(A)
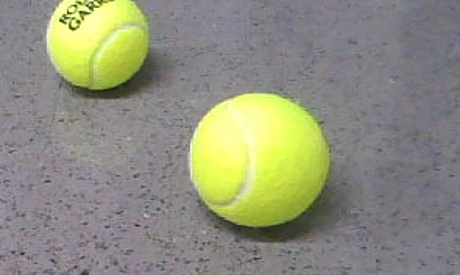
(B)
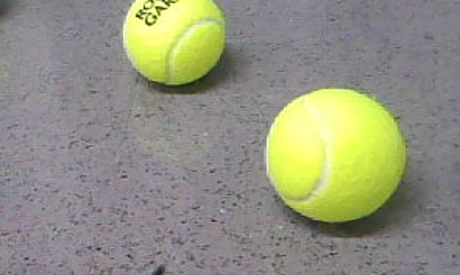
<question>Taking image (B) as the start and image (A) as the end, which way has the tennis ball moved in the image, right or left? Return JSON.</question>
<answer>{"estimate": "left"}</answer>
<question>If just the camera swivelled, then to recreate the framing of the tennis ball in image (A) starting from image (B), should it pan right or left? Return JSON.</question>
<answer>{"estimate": "right"}</answer>
